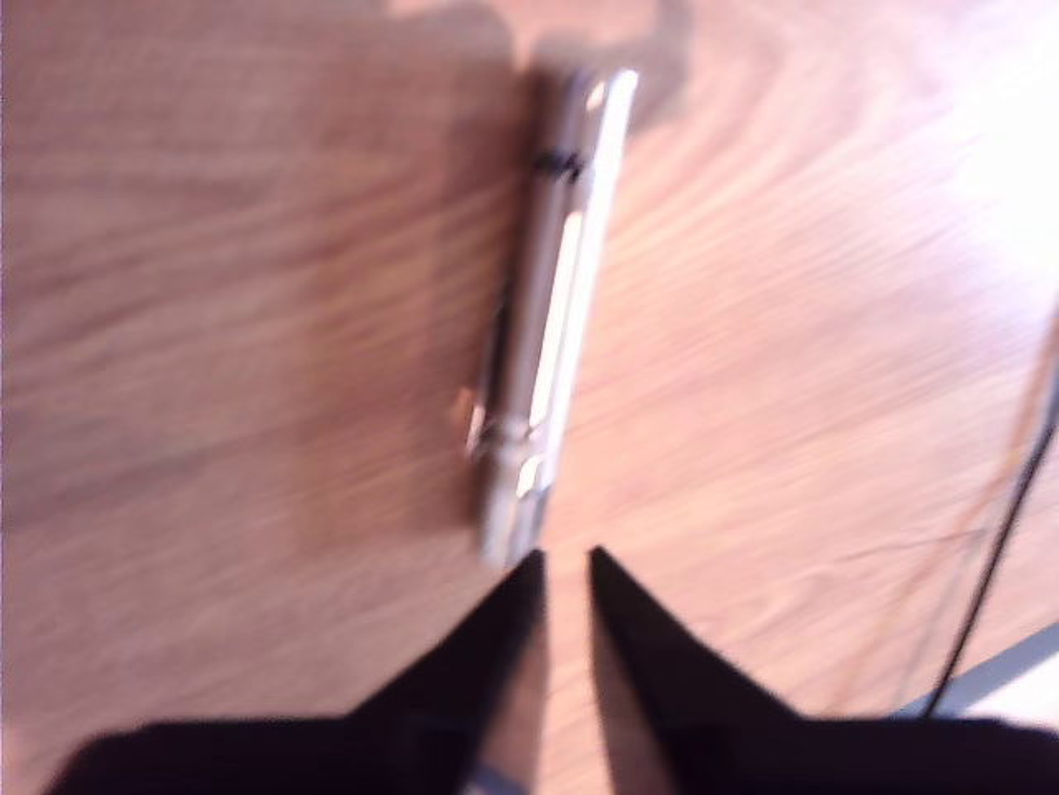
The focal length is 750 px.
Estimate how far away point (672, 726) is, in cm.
7.6
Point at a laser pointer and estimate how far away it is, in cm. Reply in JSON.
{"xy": [546, 315], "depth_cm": 16.2}
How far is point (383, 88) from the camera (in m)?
0.134
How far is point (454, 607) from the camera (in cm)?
20.1
